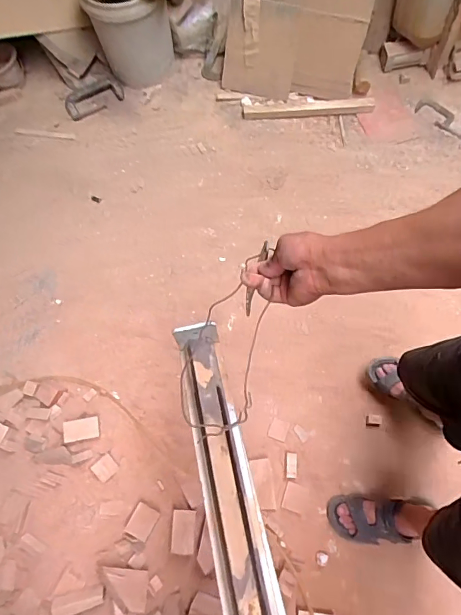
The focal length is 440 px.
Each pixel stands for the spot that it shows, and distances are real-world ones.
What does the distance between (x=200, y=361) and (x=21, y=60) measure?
1.614 metres

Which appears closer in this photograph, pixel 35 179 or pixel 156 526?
pixel 156 526

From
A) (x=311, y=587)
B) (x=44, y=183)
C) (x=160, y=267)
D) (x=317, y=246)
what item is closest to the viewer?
(x=317, y=246)

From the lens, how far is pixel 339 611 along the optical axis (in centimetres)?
106.1

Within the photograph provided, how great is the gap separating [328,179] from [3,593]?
1552 mm

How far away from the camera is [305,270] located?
497 millimetres

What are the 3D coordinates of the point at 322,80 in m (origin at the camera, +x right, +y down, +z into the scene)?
(0.342, -0.849, 1.635)

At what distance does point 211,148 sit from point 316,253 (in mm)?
1227

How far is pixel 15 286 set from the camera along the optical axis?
4.744ft

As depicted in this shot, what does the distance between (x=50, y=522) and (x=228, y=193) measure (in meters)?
1.126

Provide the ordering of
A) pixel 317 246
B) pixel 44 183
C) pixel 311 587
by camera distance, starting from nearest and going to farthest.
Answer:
1. pixel 317 246
2. pixel 311 587
3. pixel 44 183

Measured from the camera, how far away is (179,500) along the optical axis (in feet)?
3.754

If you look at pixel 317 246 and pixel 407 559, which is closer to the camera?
pixel 317 246

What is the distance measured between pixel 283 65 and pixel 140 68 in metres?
0.530

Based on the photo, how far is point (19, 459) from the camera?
1.183m

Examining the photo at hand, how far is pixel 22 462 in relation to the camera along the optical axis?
3.847 ft

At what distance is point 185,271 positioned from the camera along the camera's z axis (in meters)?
1.427

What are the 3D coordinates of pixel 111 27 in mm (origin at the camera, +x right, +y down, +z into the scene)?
(-392, -924, 1445)

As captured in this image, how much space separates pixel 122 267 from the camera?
4.731 feet

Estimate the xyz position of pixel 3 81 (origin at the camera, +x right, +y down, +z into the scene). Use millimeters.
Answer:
(-847, -843, 1632)

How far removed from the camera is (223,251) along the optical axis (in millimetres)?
1465

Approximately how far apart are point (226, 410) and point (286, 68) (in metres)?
1.451
